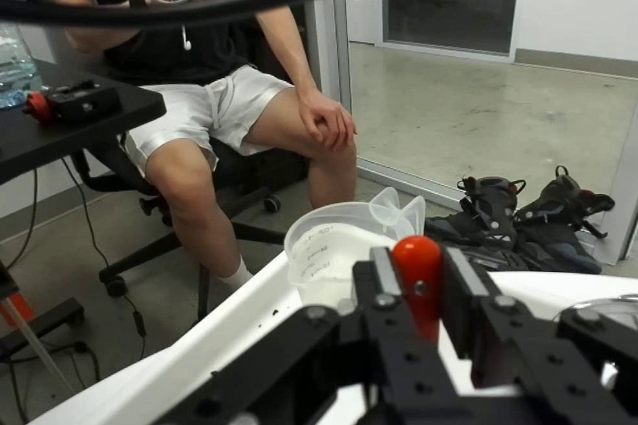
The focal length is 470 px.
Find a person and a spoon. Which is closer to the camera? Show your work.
Person: pixel (249, 103), depth ≈ 111.5 cm
Spoon: pixel (419, 273), depth ≈ 16.0 cm
Comparison: 16.0 < 111.5
Closer to the camera: spoon
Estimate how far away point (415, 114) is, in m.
2.461
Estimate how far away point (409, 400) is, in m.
0.087
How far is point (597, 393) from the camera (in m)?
0.090
